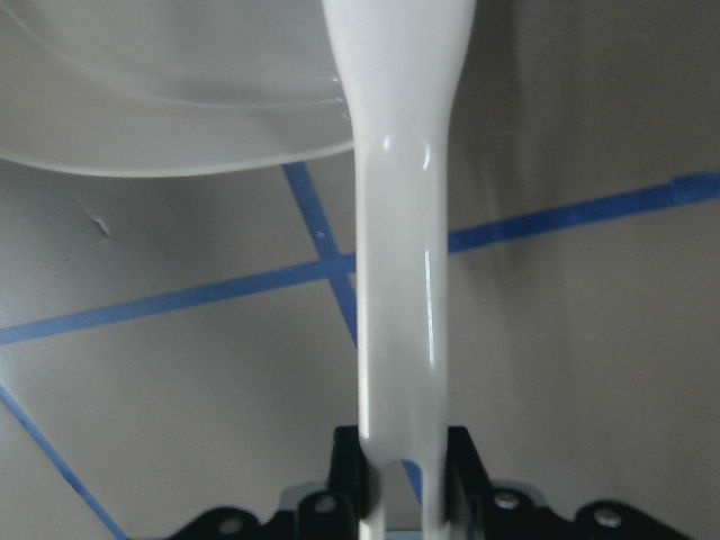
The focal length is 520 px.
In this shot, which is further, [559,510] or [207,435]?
[207,435]

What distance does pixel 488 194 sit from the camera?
0.668ft

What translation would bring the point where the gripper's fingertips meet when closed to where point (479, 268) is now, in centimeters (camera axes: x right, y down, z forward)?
(3.7, -5.9, 6.1)

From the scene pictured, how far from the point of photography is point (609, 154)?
18.8 cm

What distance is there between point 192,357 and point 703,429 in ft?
0.839

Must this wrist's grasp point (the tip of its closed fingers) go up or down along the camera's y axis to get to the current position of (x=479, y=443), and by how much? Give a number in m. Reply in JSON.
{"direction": "down", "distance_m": 0.033}

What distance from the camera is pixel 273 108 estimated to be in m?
0.184

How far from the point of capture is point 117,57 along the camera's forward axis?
0.669ft

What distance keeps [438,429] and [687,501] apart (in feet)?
0.714

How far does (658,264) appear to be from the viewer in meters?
0.206

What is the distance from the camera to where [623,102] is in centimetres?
17.9

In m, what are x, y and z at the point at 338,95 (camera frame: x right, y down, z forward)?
(-0.010, -0.060, 0.181)

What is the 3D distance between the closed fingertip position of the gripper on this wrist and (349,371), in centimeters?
10.5

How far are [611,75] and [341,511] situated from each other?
16.0 centimetres

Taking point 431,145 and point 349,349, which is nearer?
point 431,145

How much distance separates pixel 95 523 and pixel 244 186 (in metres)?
0.317

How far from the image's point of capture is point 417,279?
0.121 metres

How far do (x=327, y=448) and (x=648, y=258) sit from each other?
192 mm

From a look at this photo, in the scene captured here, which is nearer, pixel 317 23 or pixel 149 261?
pixel 317 23

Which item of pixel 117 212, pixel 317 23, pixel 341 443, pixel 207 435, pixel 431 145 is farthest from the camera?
pixel 207 435

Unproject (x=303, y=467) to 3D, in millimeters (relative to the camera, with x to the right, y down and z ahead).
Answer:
(-38, 119, 306)

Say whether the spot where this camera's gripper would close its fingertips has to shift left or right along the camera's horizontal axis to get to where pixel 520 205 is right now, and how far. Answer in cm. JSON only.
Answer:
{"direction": "right", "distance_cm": 4.9}

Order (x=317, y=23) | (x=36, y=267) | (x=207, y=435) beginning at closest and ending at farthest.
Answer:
(x=317, y=23)
(x=36, y=267)
(x=207, y=435)

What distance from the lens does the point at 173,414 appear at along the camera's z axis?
1.000 feet

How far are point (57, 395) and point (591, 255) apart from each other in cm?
30.9

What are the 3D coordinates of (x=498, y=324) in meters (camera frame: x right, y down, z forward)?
(0.059, 0.026, 0.233)

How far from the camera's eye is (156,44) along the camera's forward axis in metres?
0.196
